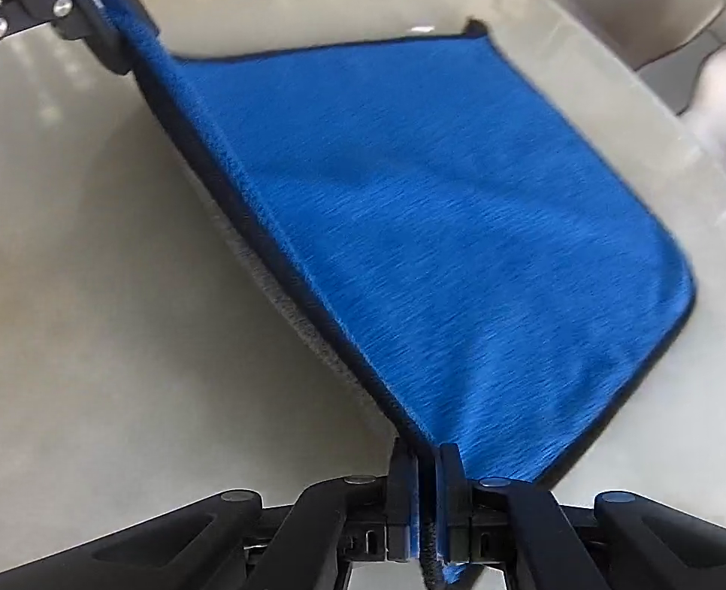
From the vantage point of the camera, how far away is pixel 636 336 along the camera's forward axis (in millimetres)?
298

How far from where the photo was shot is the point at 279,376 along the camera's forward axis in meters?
0.216

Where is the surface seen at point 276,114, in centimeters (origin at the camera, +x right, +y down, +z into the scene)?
(-4.6, -9.4, 28.2)

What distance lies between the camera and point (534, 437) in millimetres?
232

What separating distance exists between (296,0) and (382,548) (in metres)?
0.390

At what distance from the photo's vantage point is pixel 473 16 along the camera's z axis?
47.4 cm

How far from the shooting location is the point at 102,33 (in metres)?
0.176

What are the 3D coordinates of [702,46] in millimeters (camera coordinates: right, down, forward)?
(729, -570, 997)

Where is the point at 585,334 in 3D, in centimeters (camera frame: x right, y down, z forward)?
(11.7, 2.0, 28.1)

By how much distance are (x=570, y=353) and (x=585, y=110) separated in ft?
0.940

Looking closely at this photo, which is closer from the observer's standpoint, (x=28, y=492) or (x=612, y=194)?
(x=28, y=492)

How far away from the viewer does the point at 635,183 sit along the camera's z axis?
41.7 cm

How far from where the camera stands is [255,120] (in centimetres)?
27.4

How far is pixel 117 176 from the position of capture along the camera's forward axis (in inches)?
9.38

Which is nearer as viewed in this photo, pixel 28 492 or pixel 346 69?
pixel 28 492

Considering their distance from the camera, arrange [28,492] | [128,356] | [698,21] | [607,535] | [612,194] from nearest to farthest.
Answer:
[607,535] < [28,492] < [128,356] < [612,194] < [698,21]

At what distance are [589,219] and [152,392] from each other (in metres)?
0.278

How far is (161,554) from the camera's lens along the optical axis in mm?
71

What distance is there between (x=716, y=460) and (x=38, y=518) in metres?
0.348

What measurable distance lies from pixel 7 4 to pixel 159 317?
13.1 centimetres

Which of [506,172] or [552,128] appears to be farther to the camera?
[552,128]

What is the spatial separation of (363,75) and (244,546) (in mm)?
306

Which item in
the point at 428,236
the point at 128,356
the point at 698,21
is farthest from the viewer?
the point at 698,21
